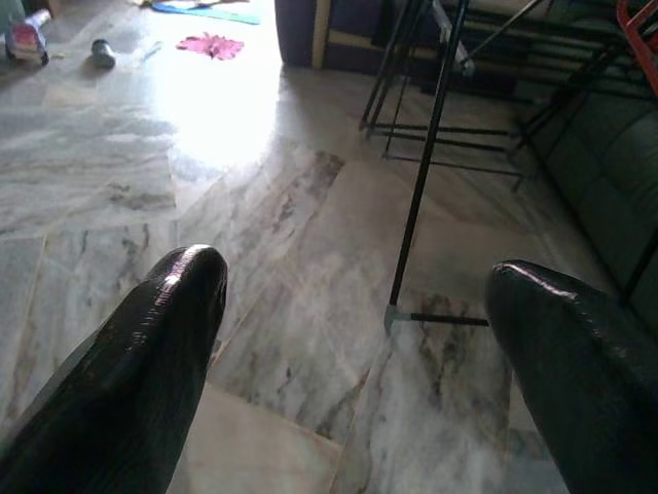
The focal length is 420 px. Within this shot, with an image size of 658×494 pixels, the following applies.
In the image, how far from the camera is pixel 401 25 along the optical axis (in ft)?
3.449

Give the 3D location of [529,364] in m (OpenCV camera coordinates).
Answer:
(0.039, 0.024, 0.084)

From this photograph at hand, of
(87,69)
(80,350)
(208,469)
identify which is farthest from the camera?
(87,69)

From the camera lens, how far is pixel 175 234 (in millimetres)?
1033

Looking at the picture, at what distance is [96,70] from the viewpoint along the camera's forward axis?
147.7cm

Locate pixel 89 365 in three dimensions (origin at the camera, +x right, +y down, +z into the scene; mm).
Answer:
(-34, 17, 58)

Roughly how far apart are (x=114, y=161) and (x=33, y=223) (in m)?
0.283

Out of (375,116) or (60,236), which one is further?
(375,116)

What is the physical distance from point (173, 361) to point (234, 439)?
30.06 inches

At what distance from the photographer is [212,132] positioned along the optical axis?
1.340 metres

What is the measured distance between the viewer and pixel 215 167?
1225 mm

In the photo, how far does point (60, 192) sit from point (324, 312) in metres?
0.746

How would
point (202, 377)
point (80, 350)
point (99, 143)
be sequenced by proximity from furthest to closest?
point (99, 143)
point (202, 377)
point (80, 350)

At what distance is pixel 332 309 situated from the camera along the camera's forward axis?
0.957 m

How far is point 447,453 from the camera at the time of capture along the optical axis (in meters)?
0.784

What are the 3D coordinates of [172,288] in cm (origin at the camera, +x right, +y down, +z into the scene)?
(-3.0, 0.8, 7.6)

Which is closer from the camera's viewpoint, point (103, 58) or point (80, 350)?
point (80, 350)

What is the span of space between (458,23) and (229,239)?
2.247 ft

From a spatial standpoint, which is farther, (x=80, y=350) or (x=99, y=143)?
(x=99, y=143)

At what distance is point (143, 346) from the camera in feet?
0.204

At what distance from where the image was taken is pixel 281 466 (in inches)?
28.59

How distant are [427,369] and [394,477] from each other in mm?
228

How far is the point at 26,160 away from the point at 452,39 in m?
1.122
